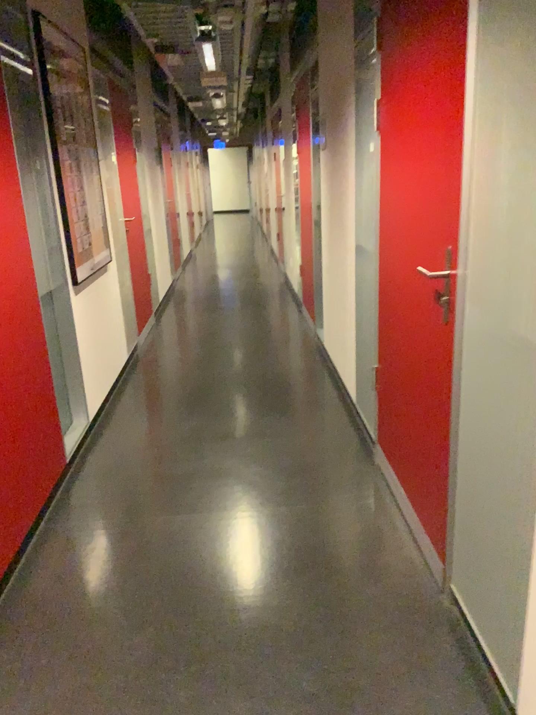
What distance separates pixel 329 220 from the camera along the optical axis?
13.3 feet

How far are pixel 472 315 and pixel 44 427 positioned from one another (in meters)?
1.80

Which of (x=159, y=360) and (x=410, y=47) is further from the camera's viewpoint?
(x=159, y=360)

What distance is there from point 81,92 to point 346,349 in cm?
215

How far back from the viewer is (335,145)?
370 centimetres

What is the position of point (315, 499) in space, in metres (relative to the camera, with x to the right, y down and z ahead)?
(0.21, 0.66, 2.58)

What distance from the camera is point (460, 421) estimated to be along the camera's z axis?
168 cm

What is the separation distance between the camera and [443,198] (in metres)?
1.71

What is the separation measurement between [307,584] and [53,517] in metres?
1.18

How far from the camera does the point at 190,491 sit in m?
2.69

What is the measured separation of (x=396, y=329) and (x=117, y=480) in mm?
1498

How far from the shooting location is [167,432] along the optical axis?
10.9 feet

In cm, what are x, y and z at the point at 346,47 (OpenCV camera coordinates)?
(43, -163, 320)

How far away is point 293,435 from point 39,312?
1441mm

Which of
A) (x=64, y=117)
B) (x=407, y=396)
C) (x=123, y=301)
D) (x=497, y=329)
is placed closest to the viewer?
(x=497, y=329)

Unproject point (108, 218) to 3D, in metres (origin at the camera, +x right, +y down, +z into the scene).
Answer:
(-1.10, -0.92, 4.12)

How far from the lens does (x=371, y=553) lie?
2195mm

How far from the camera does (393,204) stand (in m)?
2.23

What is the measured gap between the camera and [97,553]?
7.49 ft

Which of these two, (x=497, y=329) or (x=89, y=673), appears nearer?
(x=497, y=329)

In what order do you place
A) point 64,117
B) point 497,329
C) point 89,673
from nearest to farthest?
point 497,329 → point 89,673 → point 64,117

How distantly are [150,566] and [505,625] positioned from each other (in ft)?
4.16

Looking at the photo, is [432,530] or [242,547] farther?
[242,547]
